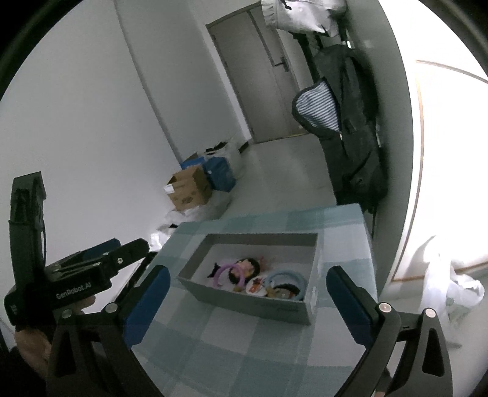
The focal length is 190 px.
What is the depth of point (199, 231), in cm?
43.9
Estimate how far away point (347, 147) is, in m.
0.40
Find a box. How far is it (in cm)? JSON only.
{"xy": [188, 189], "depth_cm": 118.4}
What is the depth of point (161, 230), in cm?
114.9
